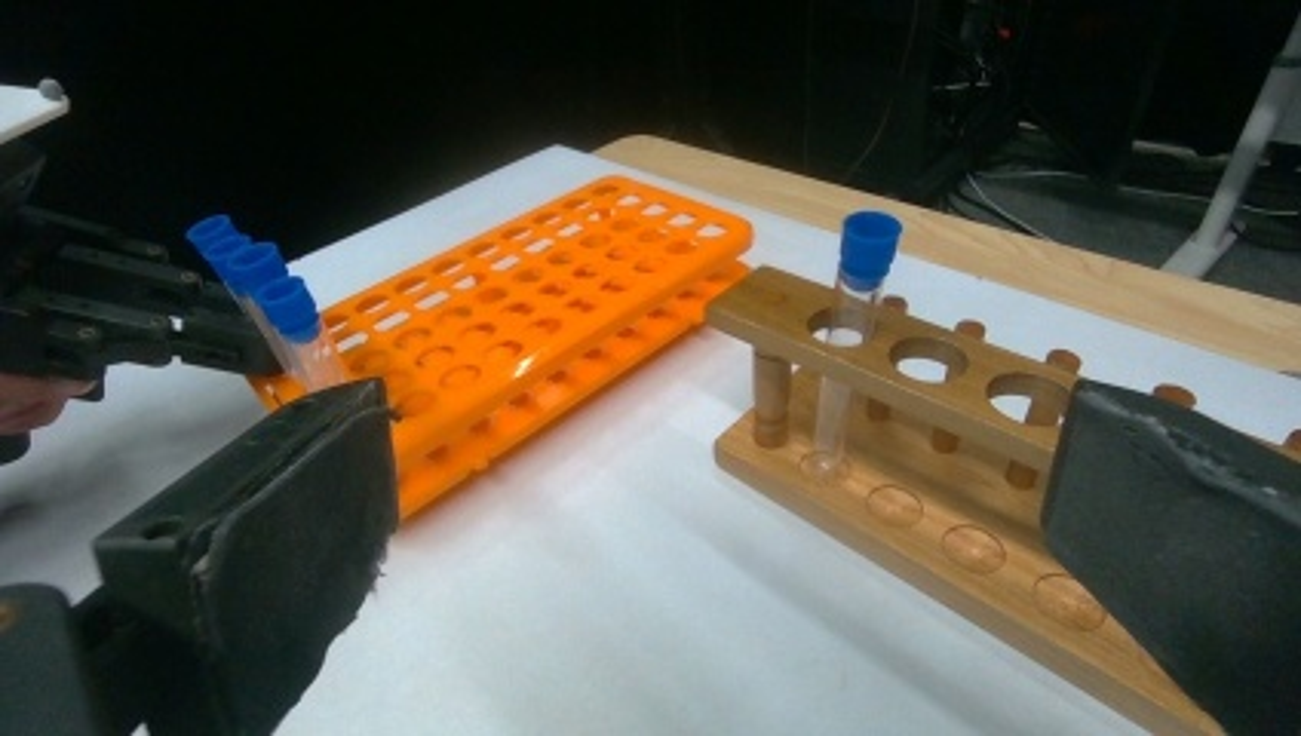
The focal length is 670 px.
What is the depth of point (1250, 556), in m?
0.060
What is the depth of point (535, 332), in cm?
31.1
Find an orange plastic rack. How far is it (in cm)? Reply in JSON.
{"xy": [504, 329], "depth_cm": 30.6}
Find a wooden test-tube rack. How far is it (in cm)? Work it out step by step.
Pixel: (934, 504)
Endpoints: (921, 589), (1067, 352)
Size in the image = √((1067 - 921)² + (589 - 352)²) = 278 px
Actual size ≈ 9.3 cm
Distance = focal length · actual size / size in the image = 670 · 9.3 / 278 = 22.4 cm
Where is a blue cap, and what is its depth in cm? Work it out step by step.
Pixel: (869, 237)
Endpoints: (871, 213), (871, 286)
Size in the image = 286 - 213 = 73 px
Actual size ≈ 2.1 cm
Distance = focal length · actual size / size in the image = 670 · 2.1 / 73 = 19.3 cm
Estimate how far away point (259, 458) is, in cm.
6.7
